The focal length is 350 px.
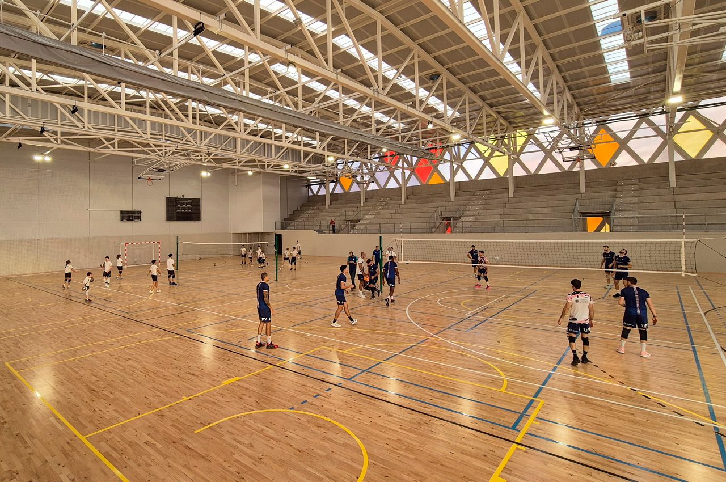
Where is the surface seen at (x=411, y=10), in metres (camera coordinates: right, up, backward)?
(1.68, 7.97, -12.23)

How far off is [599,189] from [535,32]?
62.3 feet

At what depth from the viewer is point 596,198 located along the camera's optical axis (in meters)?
26.6

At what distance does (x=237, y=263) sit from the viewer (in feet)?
104

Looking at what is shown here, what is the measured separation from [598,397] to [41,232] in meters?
33.9

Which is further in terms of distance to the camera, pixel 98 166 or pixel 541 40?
pixel 98 166

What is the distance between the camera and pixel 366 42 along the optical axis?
13.9 metres

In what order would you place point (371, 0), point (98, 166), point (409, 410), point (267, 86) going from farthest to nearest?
1. point (98, 166)
2. point (267, 86)
3. point (371, 0)
4. point (409, 410)

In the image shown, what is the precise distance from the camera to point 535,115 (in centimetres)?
2488

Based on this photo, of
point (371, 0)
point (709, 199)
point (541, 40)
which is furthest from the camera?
point (709, 199)

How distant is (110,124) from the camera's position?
2208 cm

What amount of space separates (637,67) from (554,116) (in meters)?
5.45

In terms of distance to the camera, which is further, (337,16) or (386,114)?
(386,114)

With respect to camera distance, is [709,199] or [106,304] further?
[709,199]

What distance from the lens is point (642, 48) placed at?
1534 centimetres

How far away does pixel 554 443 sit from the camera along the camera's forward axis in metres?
4.80

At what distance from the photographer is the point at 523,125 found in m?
27.4

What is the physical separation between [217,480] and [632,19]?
719 inches

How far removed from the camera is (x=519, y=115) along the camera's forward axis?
24.8 metres

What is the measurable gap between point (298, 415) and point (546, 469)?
3.56m

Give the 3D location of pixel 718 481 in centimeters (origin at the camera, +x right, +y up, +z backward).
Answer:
(406, -275, -404)

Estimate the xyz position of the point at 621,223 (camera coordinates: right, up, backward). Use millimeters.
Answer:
(16985, 1135, -23203)

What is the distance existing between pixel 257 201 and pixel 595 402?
3604 centimetres
